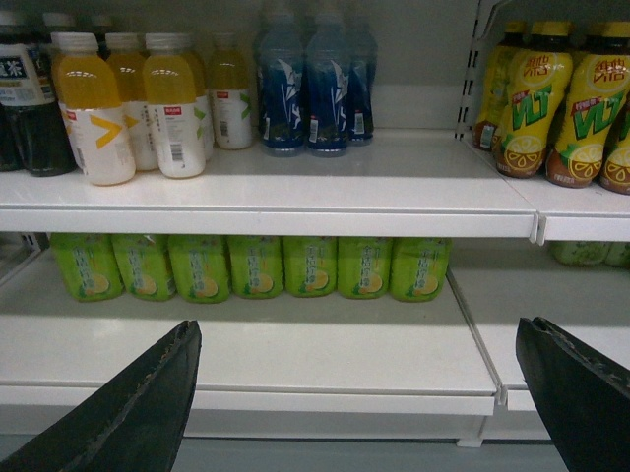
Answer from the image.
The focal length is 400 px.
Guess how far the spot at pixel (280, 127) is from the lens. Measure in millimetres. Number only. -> 639
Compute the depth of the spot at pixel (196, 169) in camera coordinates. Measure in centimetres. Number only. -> 56.3
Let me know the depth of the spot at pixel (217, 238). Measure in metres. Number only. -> 0.666
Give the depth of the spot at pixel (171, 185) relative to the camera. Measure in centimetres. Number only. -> 54.4
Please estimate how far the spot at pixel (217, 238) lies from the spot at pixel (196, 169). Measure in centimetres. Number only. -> 14.2
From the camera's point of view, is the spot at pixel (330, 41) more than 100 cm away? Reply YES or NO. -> NO
